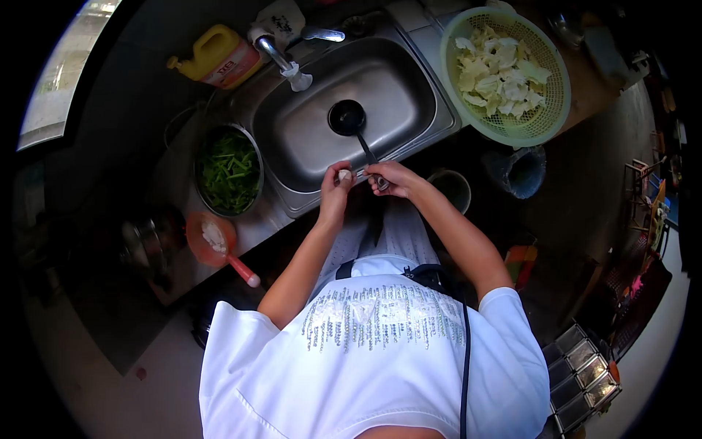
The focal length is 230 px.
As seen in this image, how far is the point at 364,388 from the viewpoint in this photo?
6.57 inches

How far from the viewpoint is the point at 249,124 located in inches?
21.49

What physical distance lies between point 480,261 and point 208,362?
1.412 ft

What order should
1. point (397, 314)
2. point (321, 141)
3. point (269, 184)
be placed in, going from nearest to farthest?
point (397, 314), point (269, 184), point (321, 141)

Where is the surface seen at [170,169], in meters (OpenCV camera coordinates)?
(-0.632, -0.173, 0.570)

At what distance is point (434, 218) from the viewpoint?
1.277 ft

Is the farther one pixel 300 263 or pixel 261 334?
pixel 300 263

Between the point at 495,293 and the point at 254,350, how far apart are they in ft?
1.15

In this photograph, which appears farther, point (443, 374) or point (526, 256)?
point (526, 256)

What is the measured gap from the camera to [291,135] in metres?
0.67

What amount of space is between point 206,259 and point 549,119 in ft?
3.48

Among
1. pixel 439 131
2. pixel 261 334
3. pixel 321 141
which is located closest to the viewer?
pixel 261 334

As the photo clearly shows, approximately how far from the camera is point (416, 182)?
0.40m

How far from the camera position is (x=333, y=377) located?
0.18m

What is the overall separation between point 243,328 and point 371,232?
20.16 inches

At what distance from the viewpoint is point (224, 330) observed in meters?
0.25

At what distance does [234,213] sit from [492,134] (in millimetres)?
677

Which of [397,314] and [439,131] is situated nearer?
[397,314]

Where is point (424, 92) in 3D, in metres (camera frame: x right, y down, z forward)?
(0.193, -0.349, 0.523)

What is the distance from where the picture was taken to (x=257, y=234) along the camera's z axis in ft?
2.11

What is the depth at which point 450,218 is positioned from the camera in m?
0.37

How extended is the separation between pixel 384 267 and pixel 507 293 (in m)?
0.24

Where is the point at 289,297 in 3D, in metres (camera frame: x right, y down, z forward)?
(-0.113, 0.135, 0.368)
